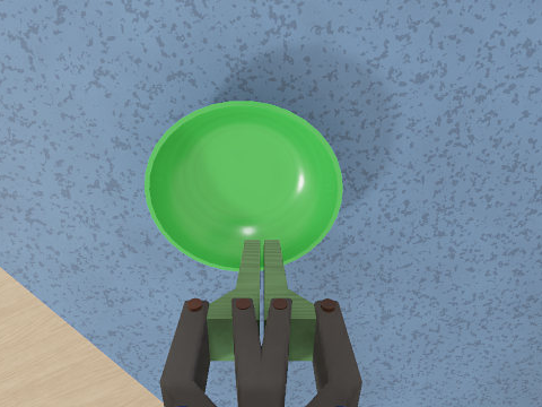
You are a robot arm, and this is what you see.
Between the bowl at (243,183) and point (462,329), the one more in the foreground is the bowl at (243,183).
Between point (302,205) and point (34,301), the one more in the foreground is point (302,205).
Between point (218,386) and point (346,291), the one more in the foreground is point (346,291).
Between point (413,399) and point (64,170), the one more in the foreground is point (64,170).
